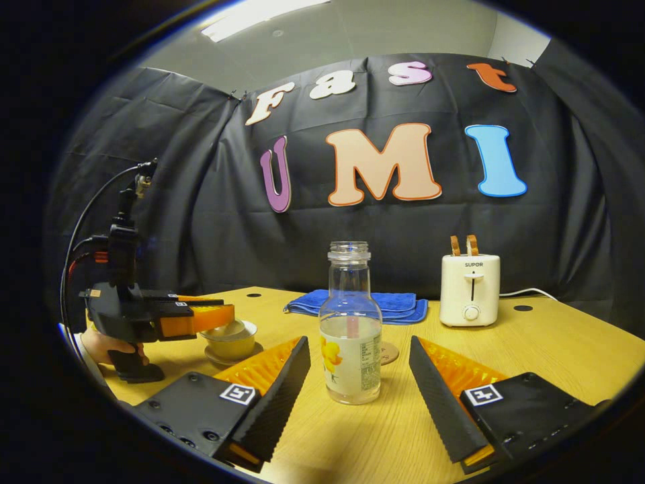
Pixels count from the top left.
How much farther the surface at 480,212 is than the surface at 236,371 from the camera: 15 inches.
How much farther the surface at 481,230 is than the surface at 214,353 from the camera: 9 inches.
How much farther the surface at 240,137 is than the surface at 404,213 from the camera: 17 inches.
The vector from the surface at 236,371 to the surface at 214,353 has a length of 9 inches.
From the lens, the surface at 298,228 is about 32 inches away.
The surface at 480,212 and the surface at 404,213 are 9 inches apart.
